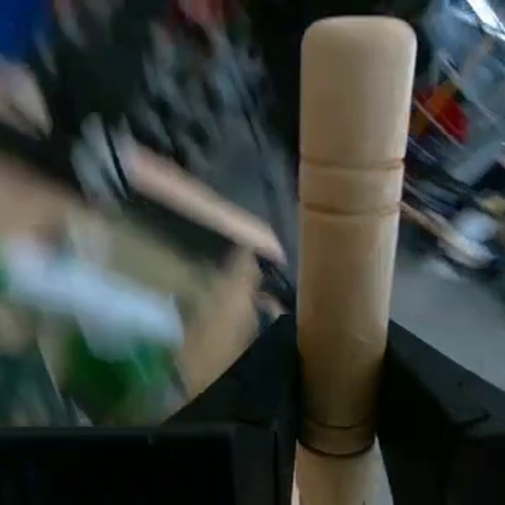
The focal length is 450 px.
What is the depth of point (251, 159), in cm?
267.5
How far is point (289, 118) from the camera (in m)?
0.182
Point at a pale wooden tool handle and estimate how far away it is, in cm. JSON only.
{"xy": [358, 48], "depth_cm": 6.1}
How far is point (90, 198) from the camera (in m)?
0.524
